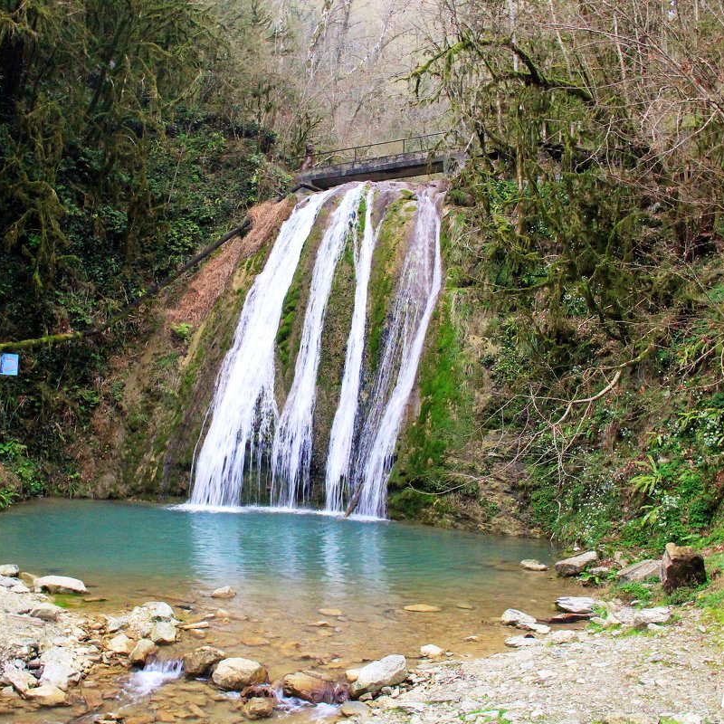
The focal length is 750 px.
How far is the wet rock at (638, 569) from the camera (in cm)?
642.6
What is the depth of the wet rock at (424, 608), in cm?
619.9
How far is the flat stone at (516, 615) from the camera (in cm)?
575.4
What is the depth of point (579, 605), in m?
6.023
